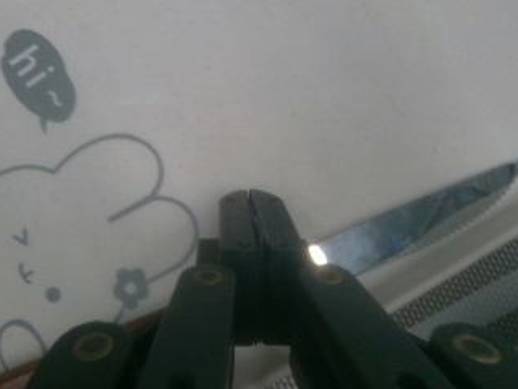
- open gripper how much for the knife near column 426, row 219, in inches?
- The knife near column 426, row 219: about 0.6 in.
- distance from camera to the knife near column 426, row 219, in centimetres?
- 11.9 cm, roughly.
